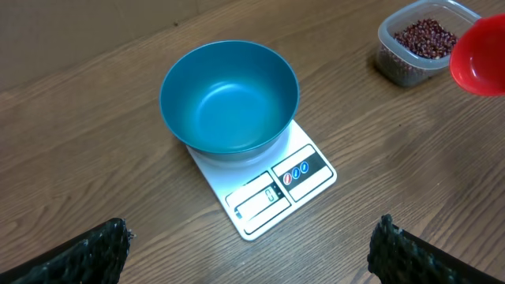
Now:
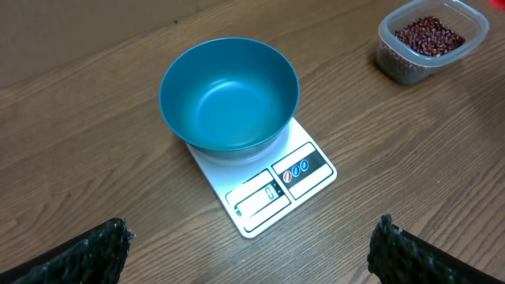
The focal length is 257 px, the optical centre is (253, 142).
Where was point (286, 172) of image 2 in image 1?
[286, 174]
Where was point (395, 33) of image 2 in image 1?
[395, 36]
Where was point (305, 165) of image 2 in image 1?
[305, 167]
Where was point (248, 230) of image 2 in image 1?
[248, 233]
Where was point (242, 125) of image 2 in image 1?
[242, 128]
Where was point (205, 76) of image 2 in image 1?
[205, 78]
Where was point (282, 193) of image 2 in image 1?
[282, 195]
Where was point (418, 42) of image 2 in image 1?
[417, 44]
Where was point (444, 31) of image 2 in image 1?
[443, 33]
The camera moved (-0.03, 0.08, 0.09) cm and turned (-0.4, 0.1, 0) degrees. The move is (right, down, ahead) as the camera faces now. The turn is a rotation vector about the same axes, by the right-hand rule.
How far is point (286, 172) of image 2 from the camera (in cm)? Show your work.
In image 1: (286, 174)
Lens distortion: small
Without the rotation = (286, 174) rotated by (0.4, -0.1, 0) degrees = (286, 172)
Disparity in x = 286 - 286 = 0 px, too small to triangulate
Estimated depth ≈ 34.4 cm
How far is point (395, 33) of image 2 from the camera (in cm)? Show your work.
In image 1: (395, 36)
Lens distortion: small
Without the rotation = (395, 36) rotated by (0.4, -0.1, 0) degrees = (395, 34)
Disparity in y = 34 - 33 = 1 px, too small to triangulate
Estimated depth ≈ 43.3 cm
